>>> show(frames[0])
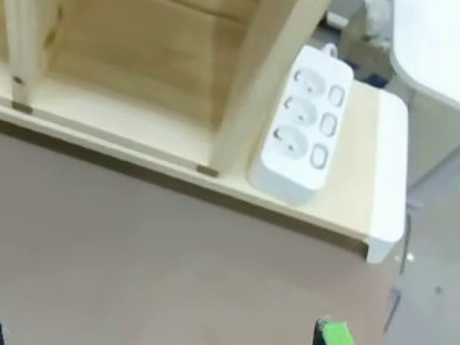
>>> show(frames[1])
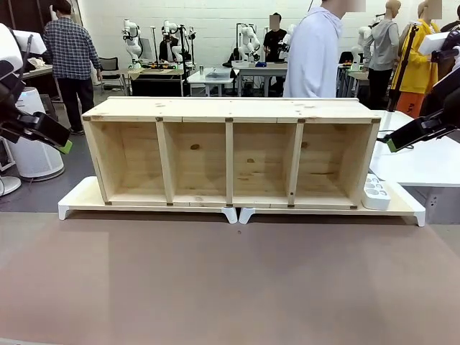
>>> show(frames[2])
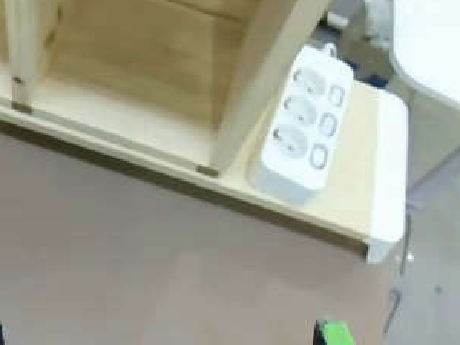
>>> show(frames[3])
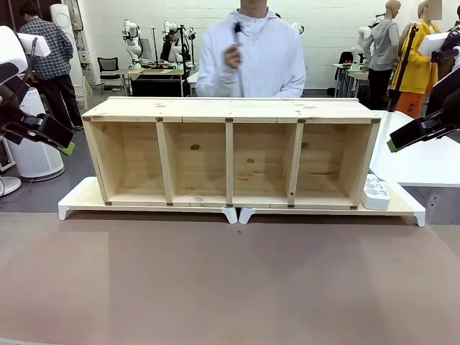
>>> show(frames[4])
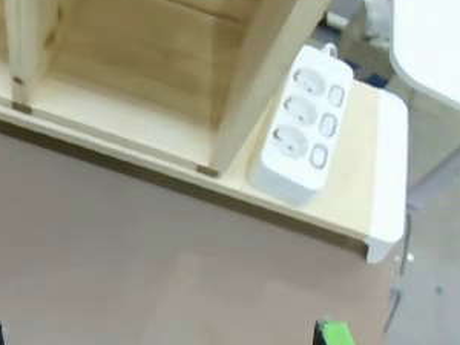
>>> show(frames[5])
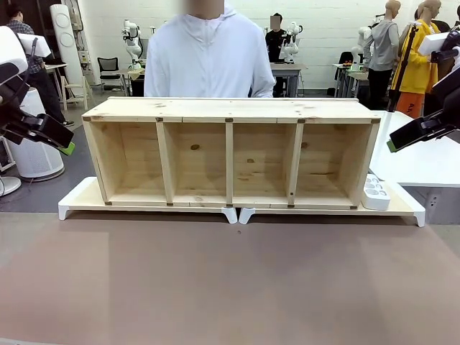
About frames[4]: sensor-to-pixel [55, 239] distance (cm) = 51.9
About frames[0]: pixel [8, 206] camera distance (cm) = 51.8
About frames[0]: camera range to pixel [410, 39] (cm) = 83.7
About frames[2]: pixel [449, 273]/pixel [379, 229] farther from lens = pixel [449, 273]
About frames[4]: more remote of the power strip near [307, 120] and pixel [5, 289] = power strip near [307, 120]
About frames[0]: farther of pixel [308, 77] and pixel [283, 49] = pixel [308, 77]
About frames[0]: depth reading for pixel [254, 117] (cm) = 44.7
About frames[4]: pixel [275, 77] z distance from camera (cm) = 39.8
